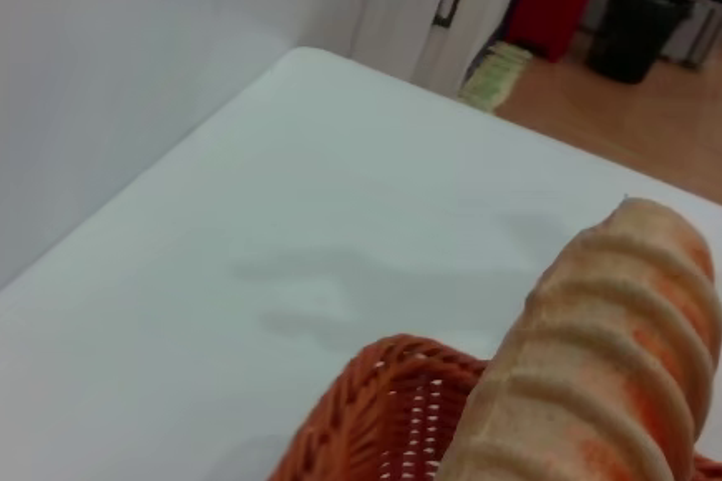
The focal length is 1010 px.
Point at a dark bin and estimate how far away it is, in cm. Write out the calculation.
Location: (644, 12)
Endpoints: (604, 15), (662, 44)
Size in pixels = sqrt((662 - 604)^2 + (44 - 15)^2) = 65 px
True size: about 16.2 cm
Distance from the camera = focal length * true size / size in pixels = 1010 * 16.2 / 65 = 251.7 cm
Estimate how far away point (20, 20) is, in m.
0.421
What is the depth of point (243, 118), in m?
0.700
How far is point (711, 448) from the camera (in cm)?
52.6
